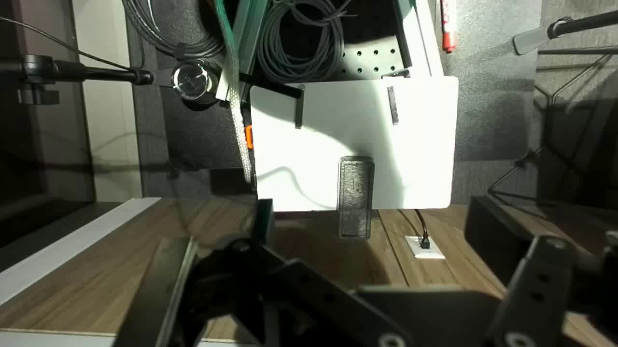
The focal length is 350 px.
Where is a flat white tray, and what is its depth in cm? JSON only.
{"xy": [312, 150], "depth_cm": 54.7}
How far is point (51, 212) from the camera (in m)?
1.438
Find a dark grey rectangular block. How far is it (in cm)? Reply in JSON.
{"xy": [356, 198], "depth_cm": 55.7}
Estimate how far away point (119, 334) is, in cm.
7.8
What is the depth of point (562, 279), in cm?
9.2
